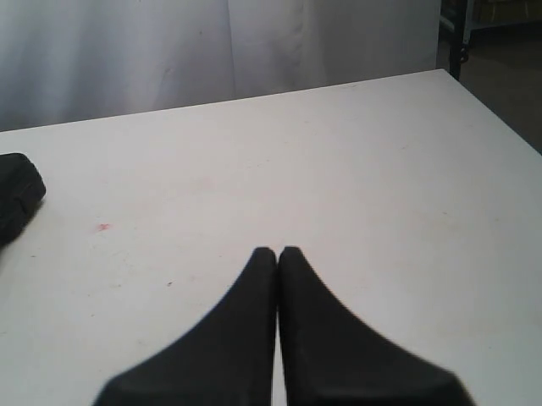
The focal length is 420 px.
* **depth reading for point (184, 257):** 0.392 m
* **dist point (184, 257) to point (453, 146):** 0.329 m
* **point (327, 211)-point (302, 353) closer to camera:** point (302, 353)
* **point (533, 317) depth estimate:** 0.299 m
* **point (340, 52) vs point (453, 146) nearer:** point (453, 146)
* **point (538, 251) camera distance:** 0.348 m
